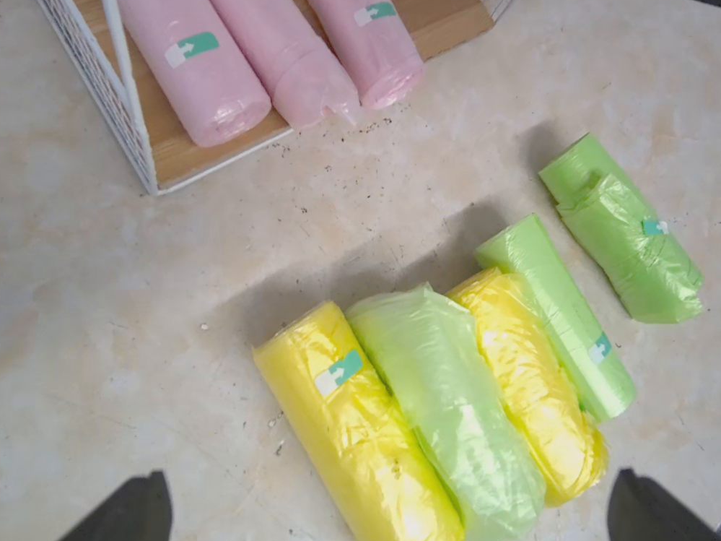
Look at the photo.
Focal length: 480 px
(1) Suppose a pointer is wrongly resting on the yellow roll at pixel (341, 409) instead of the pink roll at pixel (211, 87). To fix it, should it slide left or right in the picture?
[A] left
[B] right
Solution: [A]
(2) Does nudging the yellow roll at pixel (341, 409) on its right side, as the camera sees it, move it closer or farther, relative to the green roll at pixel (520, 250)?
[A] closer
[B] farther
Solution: [B]
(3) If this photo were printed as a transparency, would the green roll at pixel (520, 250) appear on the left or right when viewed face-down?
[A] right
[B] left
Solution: [B]
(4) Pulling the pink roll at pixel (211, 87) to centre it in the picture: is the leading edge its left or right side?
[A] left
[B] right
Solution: [B]
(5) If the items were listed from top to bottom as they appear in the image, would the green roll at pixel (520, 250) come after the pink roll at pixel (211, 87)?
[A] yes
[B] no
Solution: [A]
